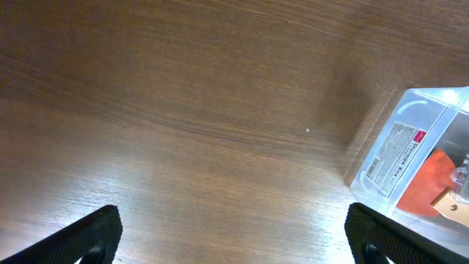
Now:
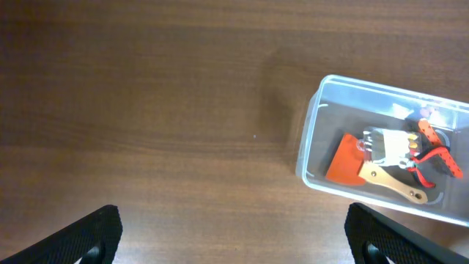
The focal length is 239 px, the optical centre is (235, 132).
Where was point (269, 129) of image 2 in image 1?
[330, 123]
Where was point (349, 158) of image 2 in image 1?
[428, 182]
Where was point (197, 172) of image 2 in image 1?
[220, 164]
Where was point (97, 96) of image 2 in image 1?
[76, 28]
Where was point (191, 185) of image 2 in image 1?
[210, 179]
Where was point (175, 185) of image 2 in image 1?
[189, 175]
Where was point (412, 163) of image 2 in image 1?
out of view
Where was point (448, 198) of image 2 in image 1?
out of view
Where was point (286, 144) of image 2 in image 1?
[349, 147]
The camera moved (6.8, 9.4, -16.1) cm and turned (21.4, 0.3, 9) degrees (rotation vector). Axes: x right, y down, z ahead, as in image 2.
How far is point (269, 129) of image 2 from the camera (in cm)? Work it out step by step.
Match in image 1: (330, 123)
Lens distortion: small
Corrected for the turn = (330, 123) rotated by (-21.4, -0.3, -9) degrees = (337, 199)
Disparity in y = 199 - 129 = 70 px
Pixels from centre = 199 - 132 = 67 px
Depth = (focal length · move down - pixels from centre · move ahead) / disparity = (239 · 9.4 - 67 · (-16.1)) / 70 = (2246.6 - (-1078.7)) / 70 = 3325.3 / 70 = 47.5 cm
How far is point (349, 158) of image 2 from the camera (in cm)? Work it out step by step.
Match in image 1: (428, 182)
Lens distortion: small
Corrected for the turn = (428, 182) rotated by (-21.4, -0.3, -9) degrees = (466, 249)
Disparity in x = 466 - 349 = 117 px
Pixels from centre = 466 - 235 = 231 px
Depth = (focal length · move right - pixels from centre · move ahead) / disparity = (239 · 6.8 - 231 · (-16.1)) / 117 = (1625.2 - (-3719.1)) / 117 = 5344.3 / 117 = 45.7 cm
